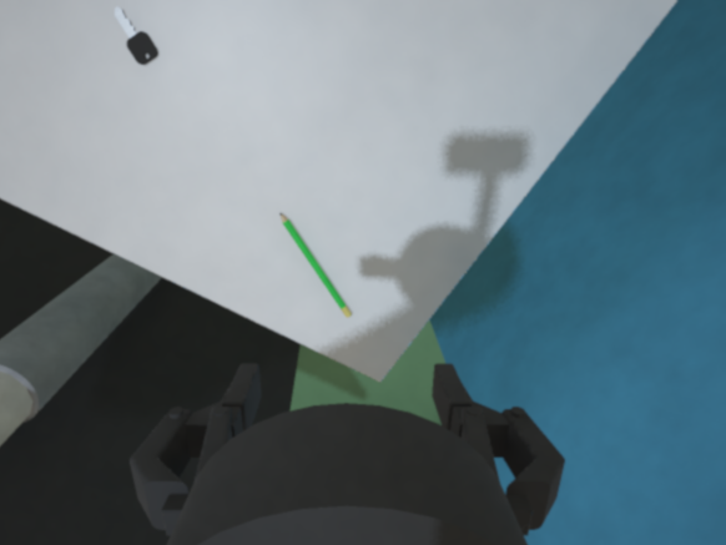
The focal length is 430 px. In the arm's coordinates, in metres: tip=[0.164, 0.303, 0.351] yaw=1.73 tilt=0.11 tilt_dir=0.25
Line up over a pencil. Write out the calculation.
Pencil: pixel (314, 266)
Spot straight below the gripper: (343, 212)
Error right in the picture ≈ -0.030 m
Error up in the picture ≈ -0.053 m
Picture right, in the arm's axes = (cos(yaw), sin(yaw)) = (cos(1.73), sin(1.73)) = (-0.159, 0.987)
Picture up, in the arm's axes = (-sin(yaw), cos(yaw)) = (-0.987, -0.159)
Move = error right × picture right + error up × picture up = -0.030 × (-0.159, 0.987) + (-0.053) × (-0.987, -0.159) = (0.057, -0.021) m
New position = tip + move = (0.164, 0.303) + (0.057, -0.021) = (0.221, 0.282) m
Length of the move = √(0.057² + (-0.021)²) = 0.061 m
Already lined up (within 0.02 m)? 0.061 ≥ 0.02, so no
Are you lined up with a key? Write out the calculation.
Key: pixel (137, 40)
Spot straight below the gripper: (343, 212)
Error right in the picture ≈ -0.166 m
Error up in the picture ≈ 0.144 m
Picture right, in the arm's axes = (cos(yaw), sin(yaw)) = (cos(1.73), sin(1.73)) = (-0.159, 0.987)
Picture up, in the arm's axes = (-sin(yaw), cos(yaw)) = (-0.987, -0.159)
Move = error right × picture right + error up × picture up = -0.166 × (-0.159, 0.987) + 0.144 × (-0.987, -0.159) = (-0.116, -0.187) m
New position = tip + move = (0.164, 0.303) + (-0.116, -0.187) = (0.048, 0.116) m
Length of the move = √((-0.116)² + (-0.187)²) = 0.220 m
Lined up (within 0.02 m)? 0.220 ≥ 0.02, so no
